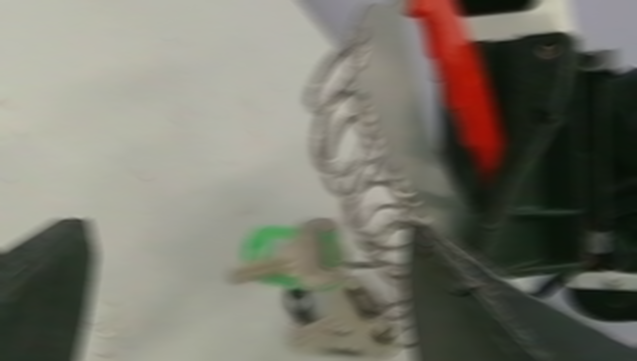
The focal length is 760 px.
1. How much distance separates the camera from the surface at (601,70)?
13.2 inches
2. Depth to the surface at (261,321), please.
20.5 inches
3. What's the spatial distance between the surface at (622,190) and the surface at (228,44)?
16.5 inches
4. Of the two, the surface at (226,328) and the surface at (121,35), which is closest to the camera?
The surface at (226,328)
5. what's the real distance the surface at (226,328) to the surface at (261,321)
1.4 inches
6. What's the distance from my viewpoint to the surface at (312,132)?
28.6 inches
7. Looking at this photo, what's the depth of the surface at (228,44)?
28.1 inches
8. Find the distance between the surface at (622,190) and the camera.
15.7 inches
